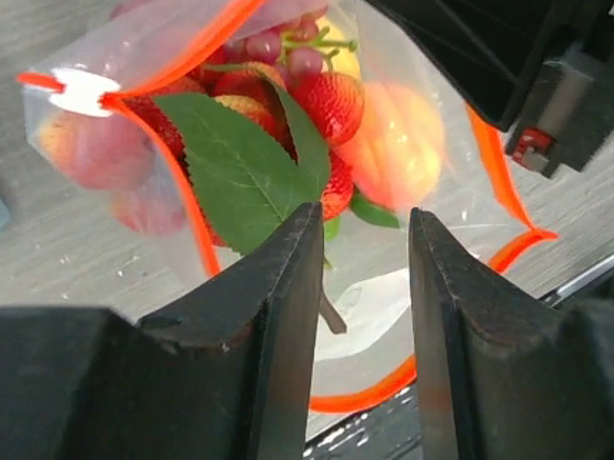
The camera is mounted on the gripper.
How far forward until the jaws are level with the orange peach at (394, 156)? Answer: 4.0 in.
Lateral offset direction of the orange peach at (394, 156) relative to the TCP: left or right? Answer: Right.
